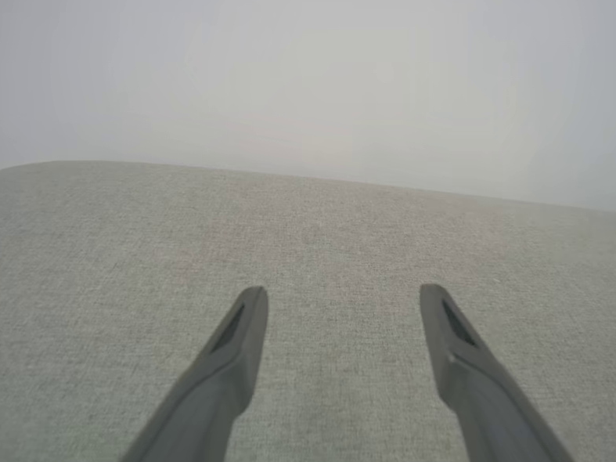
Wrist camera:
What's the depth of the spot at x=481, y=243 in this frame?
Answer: 267 mm.
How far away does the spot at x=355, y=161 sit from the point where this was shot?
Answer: 542 mm.
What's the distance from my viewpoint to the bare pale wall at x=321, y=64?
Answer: 471 mm.
